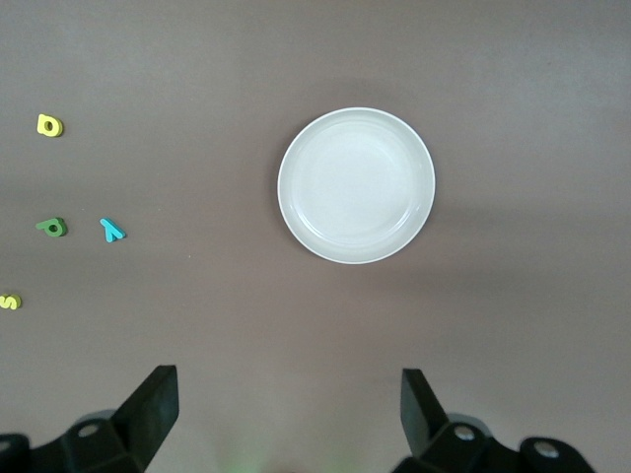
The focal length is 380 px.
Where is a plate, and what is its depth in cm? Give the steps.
Location: (358, 182)
Edges: (278, 185), (434, 185)
Apparent span = 434 - 278 = 156 px
Real span ≈ 19.6 cm
Distance = focal length × real span / apparent span = 380 × 19.6 / 156 = 47.7 cm
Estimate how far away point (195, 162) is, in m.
0.489
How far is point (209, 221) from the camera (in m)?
0.512
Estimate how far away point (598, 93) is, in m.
0.471
